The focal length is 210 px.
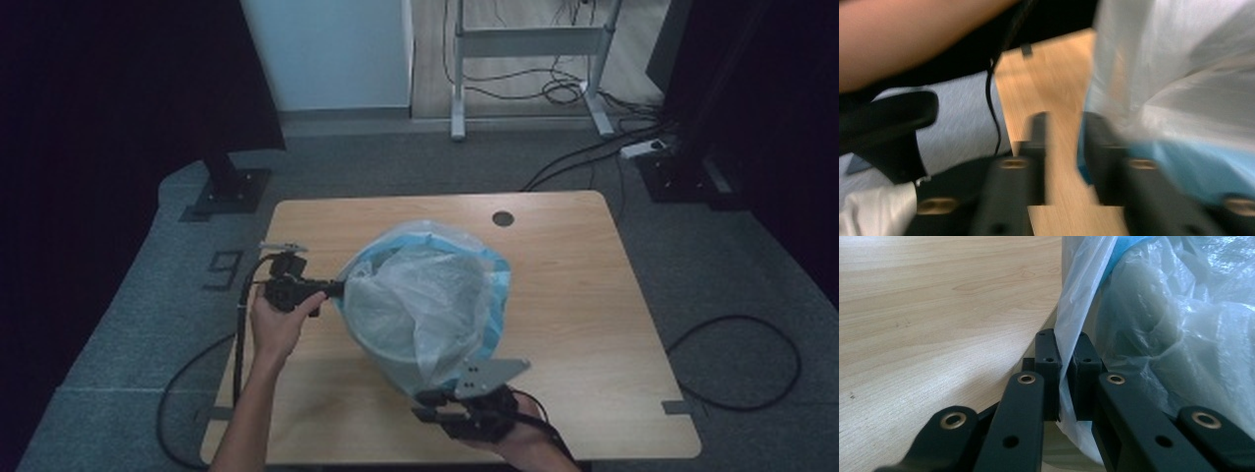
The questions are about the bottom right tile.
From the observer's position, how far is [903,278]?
0.249m

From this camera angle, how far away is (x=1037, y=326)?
1.061 ft

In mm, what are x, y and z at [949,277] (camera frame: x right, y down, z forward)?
(-130, -102, 282)

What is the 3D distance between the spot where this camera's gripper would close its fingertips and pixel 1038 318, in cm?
23.2

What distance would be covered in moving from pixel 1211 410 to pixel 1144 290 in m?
0.081

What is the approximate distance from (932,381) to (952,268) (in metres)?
0.165

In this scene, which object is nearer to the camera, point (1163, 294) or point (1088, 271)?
point (1088, 271)

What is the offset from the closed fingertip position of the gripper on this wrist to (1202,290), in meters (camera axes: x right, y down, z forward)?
(0.092, -0.035, 0.024)

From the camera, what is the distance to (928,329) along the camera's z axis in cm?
23.6

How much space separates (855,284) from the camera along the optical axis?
21.9cm

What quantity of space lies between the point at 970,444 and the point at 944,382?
185 mm

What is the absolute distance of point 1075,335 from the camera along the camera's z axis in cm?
9.4

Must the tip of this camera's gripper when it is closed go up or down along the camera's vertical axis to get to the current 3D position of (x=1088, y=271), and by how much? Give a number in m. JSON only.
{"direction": "up", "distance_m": 0.032}

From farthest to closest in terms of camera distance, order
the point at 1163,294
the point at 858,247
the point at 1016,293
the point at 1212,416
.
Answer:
the point at 1016,293
the point at 858,247
the point at 1163,294
the point at 1212,416

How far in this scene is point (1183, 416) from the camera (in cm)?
6.0

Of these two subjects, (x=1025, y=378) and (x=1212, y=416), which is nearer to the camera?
(x=1212, y=416)

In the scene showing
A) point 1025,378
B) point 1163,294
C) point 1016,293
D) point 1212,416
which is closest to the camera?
point 1212,416

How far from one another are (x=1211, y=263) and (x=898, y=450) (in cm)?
27.5

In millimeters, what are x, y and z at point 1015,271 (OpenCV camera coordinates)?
(-53, -137, 355)

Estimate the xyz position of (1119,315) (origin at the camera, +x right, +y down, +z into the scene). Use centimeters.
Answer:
(4.6, -2.5, 13.5)

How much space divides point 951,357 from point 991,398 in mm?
63

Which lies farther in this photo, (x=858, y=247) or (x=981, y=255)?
(x=981, y=255)

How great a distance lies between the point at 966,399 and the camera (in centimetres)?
22.3

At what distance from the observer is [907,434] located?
0.184 meters

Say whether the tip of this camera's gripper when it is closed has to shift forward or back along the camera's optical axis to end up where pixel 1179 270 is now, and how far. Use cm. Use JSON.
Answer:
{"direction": "forward", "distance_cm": 2.7}

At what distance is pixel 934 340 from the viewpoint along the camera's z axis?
0.234 m

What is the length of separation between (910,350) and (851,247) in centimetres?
13.9
